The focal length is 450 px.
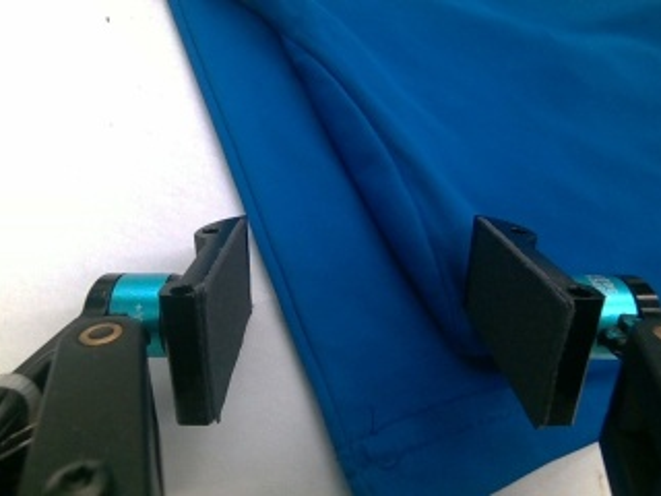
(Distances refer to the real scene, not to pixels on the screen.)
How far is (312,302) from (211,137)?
0.062m

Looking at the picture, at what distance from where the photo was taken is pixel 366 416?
0.298 feet

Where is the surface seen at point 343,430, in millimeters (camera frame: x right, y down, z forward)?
(3, 41, 102)

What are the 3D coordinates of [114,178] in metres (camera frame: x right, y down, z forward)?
(-0.059, -0.019, 0.120)

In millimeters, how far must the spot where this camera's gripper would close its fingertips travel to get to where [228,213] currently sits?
38

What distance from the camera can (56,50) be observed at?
0.140 m

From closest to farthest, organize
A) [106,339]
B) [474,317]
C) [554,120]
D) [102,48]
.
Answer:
[106,339] → [474,317] → [102,48] → [554,120]

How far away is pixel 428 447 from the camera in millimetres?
91

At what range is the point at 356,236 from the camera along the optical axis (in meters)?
0.114

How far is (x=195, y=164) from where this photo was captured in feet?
0.418

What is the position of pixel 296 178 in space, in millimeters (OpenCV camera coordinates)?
(-9, -19, 123)

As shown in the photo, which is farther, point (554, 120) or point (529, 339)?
point (554, 120)

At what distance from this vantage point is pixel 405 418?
92mm

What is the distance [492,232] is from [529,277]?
1.6 centimetres

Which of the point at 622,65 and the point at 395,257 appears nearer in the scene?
the point at 395,257

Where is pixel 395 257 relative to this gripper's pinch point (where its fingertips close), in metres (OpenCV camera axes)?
(0.009, 0.000, 0.002)

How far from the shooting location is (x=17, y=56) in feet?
0.446

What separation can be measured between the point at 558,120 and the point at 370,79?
0.074 metres

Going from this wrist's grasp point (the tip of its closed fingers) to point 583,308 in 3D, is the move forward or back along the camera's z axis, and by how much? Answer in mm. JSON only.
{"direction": "back", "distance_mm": 42}

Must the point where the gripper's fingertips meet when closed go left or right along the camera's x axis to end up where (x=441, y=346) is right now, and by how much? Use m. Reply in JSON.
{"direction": "right", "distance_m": 0.018}

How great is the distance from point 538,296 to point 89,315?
75 mm

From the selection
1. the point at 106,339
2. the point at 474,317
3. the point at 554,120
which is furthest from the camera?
the point at 554,120

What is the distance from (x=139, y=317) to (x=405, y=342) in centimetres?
5.7

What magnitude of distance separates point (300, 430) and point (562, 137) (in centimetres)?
13.5

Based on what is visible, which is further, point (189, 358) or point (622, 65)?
point (622, 65)

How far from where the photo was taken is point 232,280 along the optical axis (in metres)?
0.083

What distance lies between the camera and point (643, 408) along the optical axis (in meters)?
0.062
